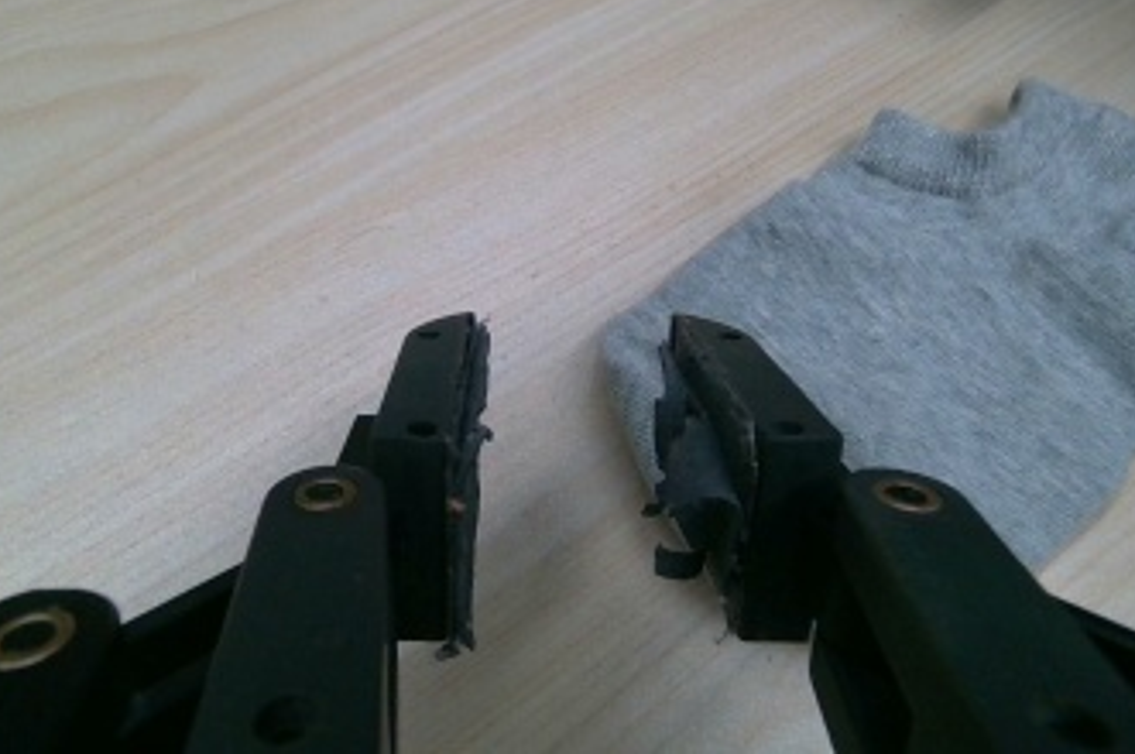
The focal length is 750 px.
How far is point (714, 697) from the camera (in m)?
0.112
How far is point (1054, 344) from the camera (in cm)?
14.6
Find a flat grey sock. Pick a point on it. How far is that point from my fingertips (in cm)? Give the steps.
Where the fingertips would meet: pixel (578, 385), depth ~ 11.2 cm
Flat grey sock: pixel (968, 327), depth ~ 14.7 cm
Ahead = object depth - fingertip depth = 14.7 - 11.2 = 3.5 cm
Right of the fingertips ~ 8.1 cm
Down from the fingertips ~ -0.9 cm
Distance = sqrt(ahead**2 + right**2 + down**2) = sqrt(3.5**2 + 8.1**2 + (-0.9)**2) = 8.9 cm
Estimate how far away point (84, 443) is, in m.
0.126
